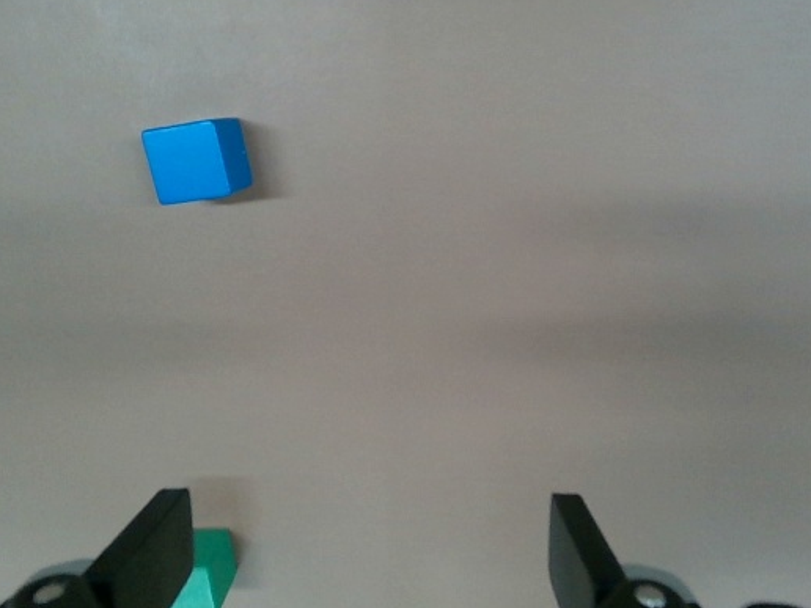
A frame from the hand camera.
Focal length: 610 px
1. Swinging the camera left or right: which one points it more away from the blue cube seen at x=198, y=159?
right
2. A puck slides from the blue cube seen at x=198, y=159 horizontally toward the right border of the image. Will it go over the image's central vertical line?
yes
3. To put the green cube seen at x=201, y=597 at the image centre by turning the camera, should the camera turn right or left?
left
